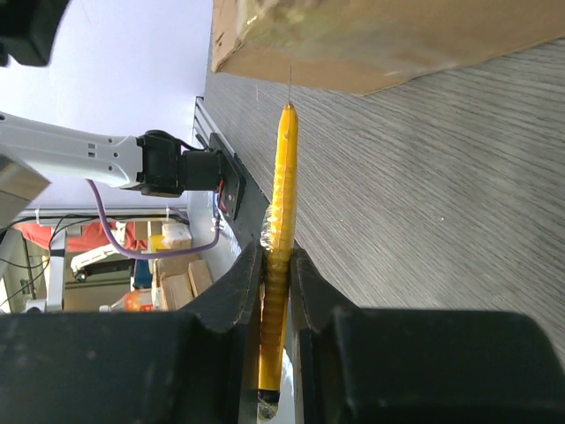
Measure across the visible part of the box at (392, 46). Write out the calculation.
Physical size ≈ 15.1 cm
Endpoints: (213, 46), (531, 46)
Size in the image = 531 - 213 = 318 px
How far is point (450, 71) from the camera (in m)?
0.175
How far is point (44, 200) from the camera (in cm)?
76.9
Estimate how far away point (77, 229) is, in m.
0.803
